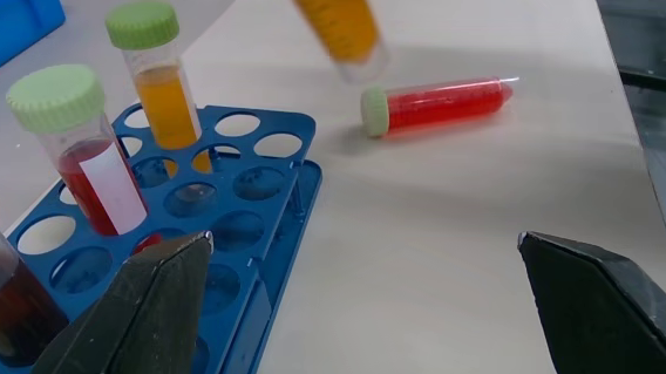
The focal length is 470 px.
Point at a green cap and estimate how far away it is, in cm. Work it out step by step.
Position in the image: (143, 25)
Edge pixels: (107, 33), (176, 16)
Size in the image = sqrt((176 - 107)^2 + (33 - 16)^2) = 71 px
Actual size: about 3.4 cm
Distance from the camera = focal length * actual size / size in the image = 470 * 3.4 / 71 = 22.5 cm
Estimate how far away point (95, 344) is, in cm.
6.1
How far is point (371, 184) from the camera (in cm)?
30.4
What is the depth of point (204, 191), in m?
0.25
